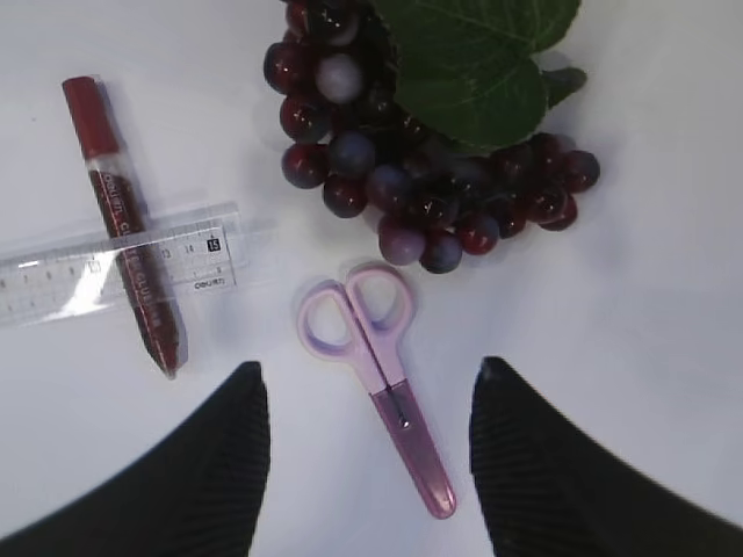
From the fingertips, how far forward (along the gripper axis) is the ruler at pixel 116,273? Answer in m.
0.117 m
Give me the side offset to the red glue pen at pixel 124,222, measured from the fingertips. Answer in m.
left 0.098 m
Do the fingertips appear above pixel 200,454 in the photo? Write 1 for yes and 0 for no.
1
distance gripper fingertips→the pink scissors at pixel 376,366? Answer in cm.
13.9 cm
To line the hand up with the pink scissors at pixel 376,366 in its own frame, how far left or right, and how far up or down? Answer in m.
right 0.006 m, then down 0.079 m
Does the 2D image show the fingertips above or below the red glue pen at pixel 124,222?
below
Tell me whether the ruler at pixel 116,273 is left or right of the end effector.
left
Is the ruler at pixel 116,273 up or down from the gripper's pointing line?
down
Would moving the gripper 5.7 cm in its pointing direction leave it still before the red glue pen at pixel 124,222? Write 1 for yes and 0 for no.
1
